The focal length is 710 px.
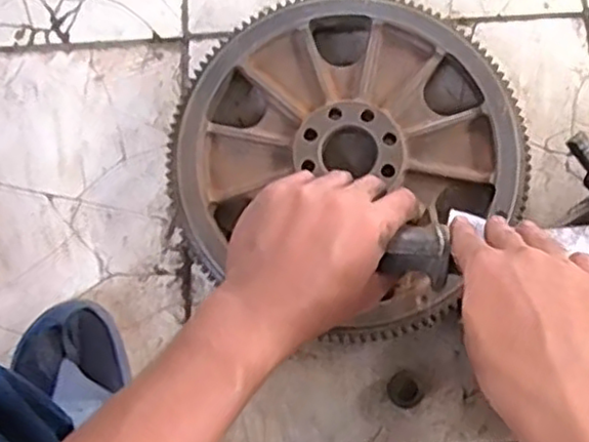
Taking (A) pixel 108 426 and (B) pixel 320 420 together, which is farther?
(B) pixel 320 420

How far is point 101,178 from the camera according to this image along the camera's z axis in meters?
0.698

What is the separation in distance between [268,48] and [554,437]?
1.564 ft

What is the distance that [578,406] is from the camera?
271 mm

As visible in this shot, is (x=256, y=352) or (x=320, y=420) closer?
(x=256, y=352)

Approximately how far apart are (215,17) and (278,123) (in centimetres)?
15.2

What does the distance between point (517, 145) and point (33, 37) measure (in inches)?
19.19

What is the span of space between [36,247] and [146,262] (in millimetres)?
103

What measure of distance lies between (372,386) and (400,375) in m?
0.028

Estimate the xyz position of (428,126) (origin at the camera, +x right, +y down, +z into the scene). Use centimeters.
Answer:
(12.5, -8.7, 64.3)

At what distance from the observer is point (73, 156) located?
0.707 metres

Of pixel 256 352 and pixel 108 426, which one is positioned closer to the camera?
pixel 108 426

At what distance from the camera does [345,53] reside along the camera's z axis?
70.0 cm

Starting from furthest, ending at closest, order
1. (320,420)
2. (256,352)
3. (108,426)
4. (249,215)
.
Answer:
(320,420) > (249,215) > (256,352) > (108,426)

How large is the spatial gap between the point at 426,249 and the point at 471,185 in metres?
0.235

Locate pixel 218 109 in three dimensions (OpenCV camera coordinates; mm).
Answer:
(-70, -107, 683)

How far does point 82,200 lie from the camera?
694 mm

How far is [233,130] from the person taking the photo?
65.4 cm

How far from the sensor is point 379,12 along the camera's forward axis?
2.127 ft

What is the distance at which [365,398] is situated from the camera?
0.634 metres

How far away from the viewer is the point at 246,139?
25.62 inches

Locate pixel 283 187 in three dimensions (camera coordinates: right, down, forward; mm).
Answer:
(-5, -20, 406)

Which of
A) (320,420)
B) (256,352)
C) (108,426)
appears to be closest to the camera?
(108,426)
